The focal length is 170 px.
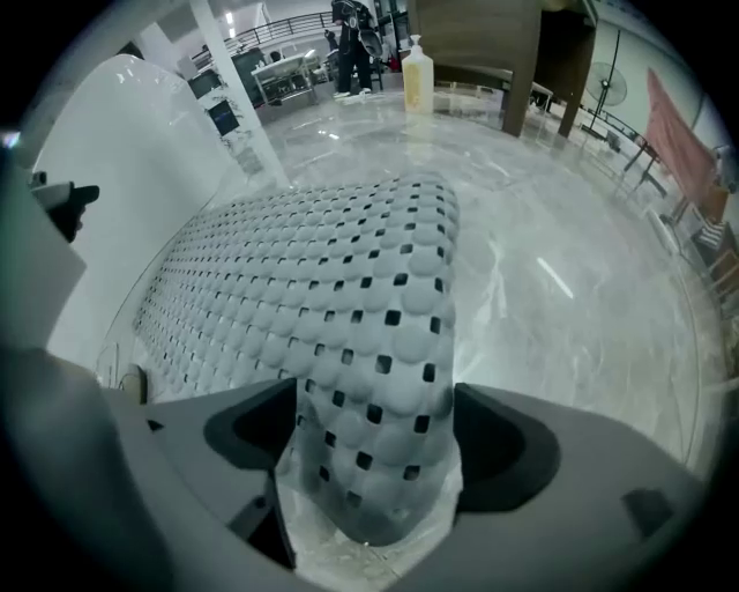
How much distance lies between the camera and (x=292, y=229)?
204 mm

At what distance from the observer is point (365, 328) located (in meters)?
0.12

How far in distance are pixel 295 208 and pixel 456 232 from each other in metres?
0.22

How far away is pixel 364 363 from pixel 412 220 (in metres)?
0.13

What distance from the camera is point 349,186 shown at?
228 millimetres

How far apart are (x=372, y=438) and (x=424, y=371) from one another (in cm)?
5.2

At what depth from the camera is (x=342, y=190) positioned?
0.742ft

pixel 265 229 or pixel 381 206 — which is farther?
pixel 265 229

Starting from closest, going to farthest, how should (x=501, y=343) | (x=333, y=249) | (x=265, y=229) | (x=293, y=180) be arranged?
(x=501, y=343)
(x=333, y=249)
(x=265, y=229)
(x=293, y=180)

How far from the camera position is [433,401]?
0.09 metres

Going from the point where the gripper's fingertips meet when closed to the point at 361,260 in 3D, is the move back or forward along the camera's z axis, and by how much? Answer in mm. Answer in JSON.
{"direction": "forward", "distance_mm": 46}

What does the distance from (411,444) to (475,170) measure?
353 millimetres

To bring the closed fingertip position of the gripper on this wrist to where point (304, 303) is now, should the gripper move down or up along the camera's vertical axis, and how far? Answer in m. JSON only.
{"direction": "up", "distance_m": 0.048}

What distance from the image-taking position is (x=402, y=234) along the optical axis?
0.488 ft

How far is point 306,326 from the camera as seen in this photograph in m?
0.14

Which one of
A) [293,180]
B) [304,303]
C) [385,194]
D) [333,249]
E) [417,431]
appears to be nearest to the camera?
[417,431]

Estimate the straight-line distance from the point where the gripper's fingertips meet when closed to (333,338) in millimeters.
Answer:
38

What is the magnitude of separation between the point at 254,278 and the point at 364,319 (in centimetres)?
14.9

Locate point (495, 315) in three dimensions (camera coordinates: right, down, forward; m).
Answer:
(0.099, 0.014, 0.122)

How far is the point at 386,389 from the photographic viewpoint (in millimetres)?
98

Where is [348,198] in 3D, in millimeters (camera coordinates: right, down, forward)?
(-33, -133, 212)

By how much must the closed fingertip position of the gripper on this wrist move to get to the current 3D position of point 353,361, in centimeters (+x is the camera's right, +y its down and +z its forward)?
(-0.6, -1.0, 0.6)

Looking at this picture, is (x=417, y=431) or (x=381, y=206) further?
(x=381, y=206)

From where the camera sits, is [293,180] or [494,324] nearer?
[494,324]

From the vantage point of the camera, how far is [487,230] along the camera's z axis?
0.16 metres

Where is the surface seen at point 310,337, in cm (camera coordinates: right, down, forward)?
(-5.0, 3.1, 13.3)
